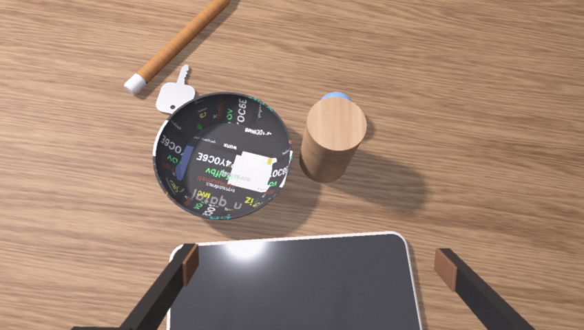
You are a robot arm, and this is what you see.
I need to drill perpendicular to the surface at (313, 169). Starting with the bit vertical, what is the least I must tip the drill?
90°.
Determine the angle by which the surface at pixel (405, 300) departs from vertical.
90°.
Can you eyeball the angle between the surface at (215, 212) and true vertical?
37°.
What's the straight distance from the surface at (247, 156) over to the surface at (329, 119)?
0.08 m.
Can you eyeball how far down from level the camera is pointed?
69°.
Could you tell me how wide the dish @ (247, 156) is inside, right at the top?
0.09 m.
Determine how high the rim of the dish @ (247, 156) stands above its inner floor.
0.02 m.
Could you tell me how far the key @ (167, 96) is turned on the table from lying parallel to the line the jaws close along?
81°.
